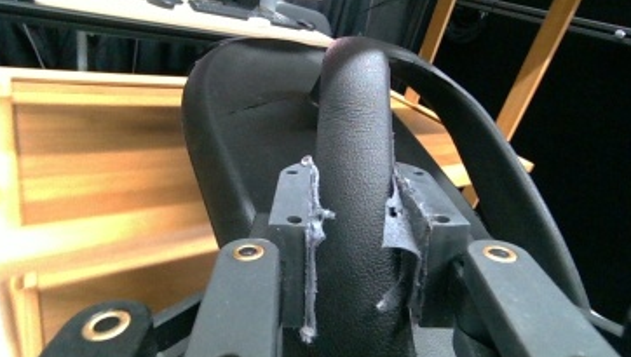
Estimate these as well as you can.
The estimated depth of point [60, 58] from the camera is 64.8 inches.
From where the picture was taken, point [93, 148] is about 9.1 inches away.
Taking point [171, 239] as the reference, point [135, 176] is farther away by 1.4 inches.
